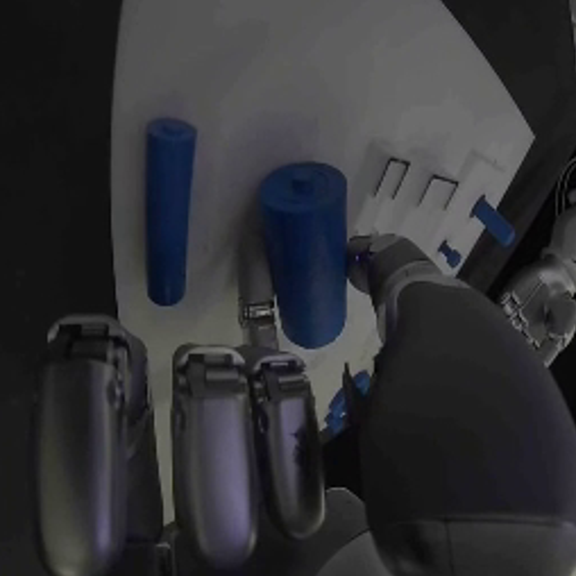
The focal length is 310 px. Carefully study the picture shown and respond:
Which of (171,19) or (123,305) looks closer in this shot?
(171,19)

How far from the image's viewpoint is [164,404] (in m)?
0.159

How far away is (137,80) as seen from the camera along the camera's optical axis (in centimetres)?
7.4

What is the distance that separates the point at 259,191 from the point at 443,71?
0.114 metres

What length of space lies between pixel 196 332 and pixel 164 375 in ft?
0.087

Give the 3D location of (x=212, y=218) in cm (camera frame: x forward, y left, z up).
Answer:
(11.5, 2.9, 2.1)

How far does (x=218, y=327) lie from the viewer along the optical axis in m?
0.150

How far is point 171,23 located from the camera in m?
0.071

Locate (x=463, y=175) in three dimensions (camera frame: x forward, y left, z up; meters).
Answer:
(0.204, -0.132, 0.071)

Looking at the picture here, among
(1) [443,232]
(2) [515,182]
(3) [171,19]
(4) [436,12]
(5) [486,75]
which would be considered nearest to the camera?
(3) [171,19]

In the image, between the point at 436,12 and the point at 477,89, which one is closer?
the point at 436,12

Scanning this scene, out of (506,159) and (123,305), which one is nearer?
(123,305)

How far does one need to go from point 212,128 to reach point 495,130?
0.228 meters

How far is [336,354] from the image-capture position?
26.6 cm

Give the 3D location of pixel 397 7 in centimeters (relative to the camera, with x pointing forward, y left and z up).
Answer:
(10.2, -4.2, 9.4)

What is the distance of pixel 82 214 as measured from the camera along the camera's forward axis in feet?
0.292

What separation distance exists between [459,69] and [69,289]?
20.6 cm

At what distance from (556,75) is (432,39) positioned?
25.0 cm

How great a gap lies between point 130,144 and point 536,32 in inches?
10.99

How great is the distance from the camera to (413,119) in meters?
0.144

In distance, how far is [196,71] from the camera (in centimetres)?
8.2

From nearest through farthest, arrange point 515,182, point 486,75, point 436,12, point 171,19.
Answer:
1. point 171,19
2. point 436,12
3. point 486,75
4. point 515,182

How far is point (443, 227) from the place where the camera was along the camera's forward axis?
9.12 inches
